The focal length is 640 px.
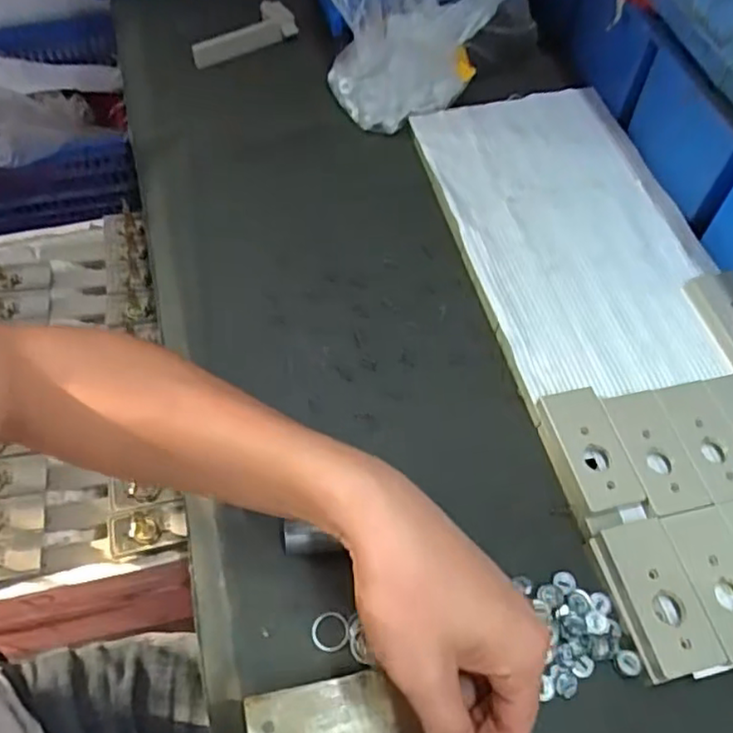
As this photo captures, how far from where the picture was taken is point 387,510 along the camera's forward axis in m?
0.276

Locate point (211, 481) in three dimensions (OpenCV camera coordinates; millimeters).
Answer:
(-81, 60, 334)

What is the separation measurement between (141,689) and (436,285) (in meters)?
0.399

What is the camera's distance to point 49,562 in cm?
65.4

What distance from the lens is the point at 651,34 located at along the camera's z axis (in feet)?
2.020

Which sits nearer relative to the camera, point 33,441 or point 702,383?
point 33,441

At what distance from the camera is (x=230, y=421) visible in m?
0.318

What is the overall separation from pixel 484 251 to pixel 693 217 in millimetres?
201

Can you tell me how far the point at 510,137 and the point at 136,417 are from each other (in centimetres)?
51.7

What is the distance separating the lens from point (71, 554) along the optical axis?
667 millimetres

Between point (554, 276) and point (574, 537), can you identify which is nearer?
point (574, 537)

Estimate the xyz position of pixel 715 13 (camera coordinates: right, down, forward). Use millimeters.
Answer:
(247, -250, 458)

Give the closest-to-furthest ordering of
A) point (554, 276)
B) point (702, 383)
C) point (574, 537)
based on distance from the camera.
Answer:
point (574, 537)
point (702, 383)
point (554, 276)

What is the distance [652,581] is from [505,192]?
375mm

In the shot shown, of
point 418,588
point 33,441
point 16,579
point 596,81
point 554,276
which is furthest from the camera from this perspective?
point 596,81

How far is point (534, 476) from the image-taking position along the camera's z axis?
1.559 ft

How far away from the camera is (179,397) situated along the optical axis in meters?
0.332

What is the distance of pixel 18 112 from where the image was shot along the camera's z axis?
0.984 m

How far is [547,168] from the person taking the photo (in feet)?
2.127

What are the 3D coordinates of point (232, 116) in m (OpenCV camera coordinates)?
(-0.145, -0.270, 0.696)

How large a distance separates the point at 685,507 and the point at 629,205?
308 mm

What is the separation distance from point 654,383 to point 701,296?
10.6cm

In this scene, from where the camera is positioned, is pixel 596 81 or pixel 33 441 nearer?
pixel 33 441
